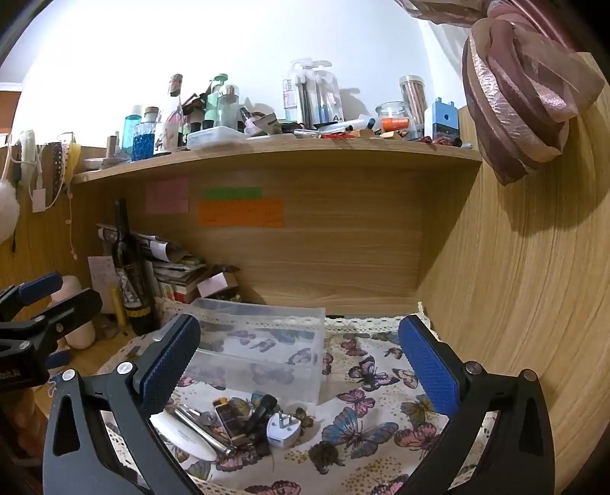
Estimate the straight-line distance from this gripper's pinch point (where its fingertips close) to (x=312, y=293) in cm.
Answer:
42.8

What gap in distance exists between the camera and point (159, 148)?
12.40 inches

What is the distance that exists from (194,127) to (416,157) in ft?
1.27

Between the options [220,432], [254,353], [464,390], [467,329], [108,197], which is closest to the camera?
[464,390]

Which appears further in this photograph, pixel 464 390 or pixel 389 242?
pixel 389 242

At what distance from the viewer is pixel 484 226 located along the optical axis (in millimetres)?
250

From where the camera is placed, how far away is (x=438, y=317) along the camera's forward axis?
37.8cm

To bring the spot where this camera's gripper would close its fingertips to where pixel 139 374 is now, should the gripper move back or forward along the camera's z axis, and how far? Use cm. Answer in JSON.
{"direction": "back", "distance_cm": 7.0}

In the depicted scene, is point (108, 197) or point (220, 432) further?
point (108, 197)

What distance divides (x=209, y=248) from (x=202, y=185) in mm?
156

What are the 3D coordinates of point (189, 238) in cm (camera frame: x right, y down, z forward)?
(-27.9, -3.4, 55.1)

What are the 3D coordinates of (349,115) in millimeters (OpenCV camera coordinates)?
(112, -308, 456)

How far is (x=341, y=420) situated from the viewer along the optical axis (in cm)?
25.1

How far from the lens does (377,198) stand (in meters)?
0.48

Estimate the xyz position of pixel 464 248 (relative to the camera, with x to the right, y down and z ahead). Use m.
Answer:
(0.260, -0.006, 0.307)

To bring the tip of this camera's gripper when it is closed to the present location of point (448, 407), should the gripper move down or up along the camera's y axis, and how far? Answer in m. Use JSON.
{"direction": "down", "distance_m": 0.017}

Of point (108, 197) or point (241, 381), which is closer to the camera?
point (241, 381)

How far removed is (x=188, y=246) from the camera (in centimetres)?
55.6

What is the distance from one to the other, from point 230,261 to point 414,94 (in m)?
0.56

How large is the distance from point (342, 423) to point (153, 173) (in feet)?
1.70

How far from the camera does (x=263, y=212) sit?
0.52 meters

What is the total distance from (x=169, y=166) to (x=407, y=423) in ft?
1.64

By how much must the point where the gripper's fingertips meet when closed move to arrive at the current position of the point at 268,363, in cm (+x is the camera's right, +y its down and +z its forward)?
(-4.1, 10.5, 14.5)

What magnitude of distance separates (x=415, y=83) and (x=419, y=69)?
0.14m

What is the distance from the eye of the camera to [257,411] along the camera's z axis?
0.794ft

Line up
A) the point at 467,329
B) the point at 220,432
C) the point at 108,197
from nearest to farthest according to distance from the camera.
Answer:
the point at 220,432 → the point at 467,329 → the point at 108,197

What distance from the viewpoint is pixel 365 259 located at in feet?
1.70
